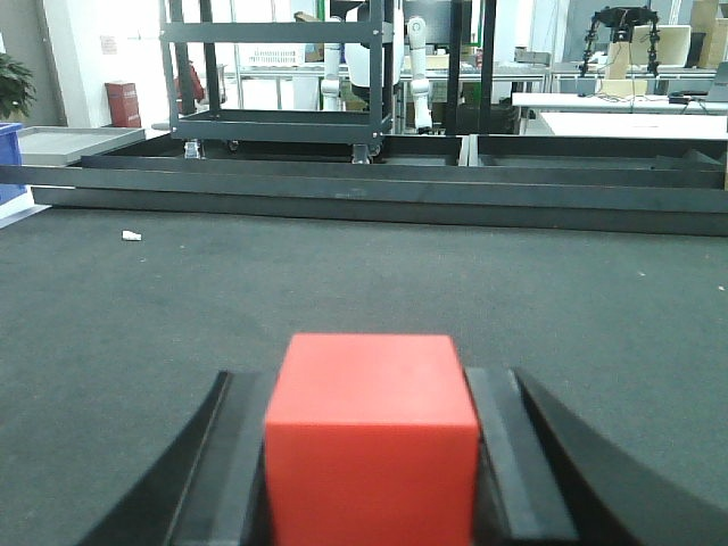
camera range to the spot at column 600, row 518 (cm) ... 7.1
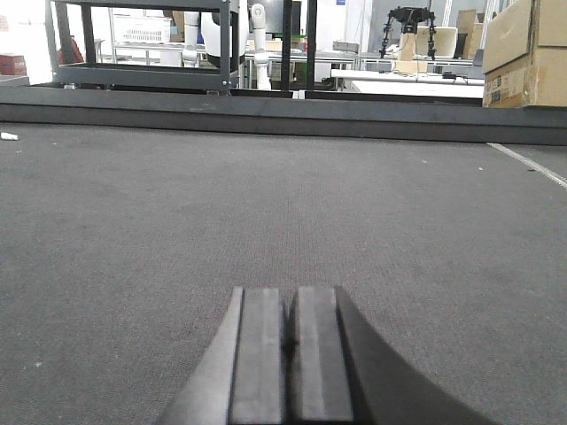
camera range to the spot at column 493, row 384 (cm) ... 29.6
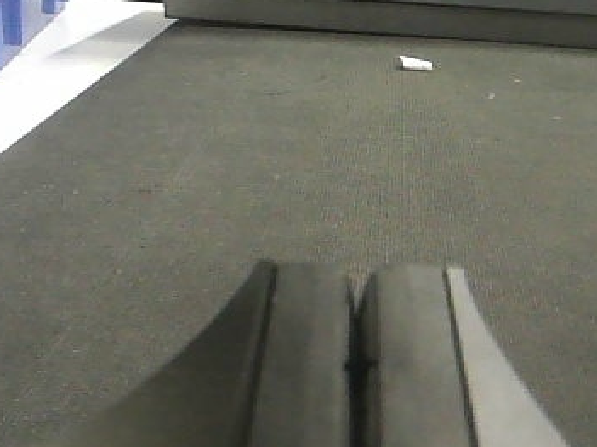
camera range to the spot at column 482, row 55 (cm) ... 90.6
